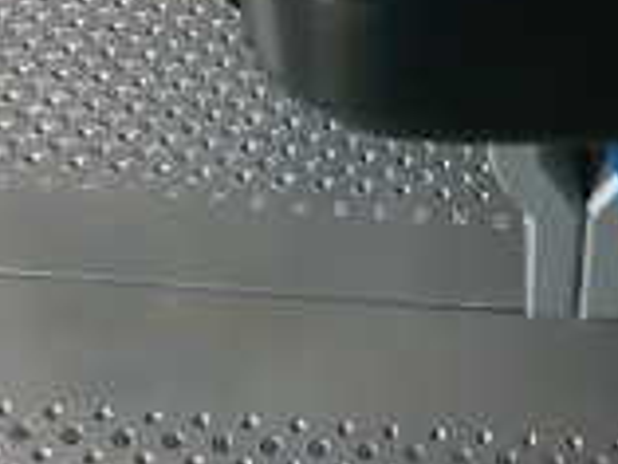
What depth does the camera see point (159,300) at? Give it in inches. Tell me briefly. From where the picture was taken, point (159,300) is about 21.8 in away.
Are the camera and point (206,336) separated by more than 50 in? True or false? False
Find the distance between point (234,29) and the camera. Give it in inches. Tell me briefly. The z-distance from the camera to point (234,29) is 26.5 in.
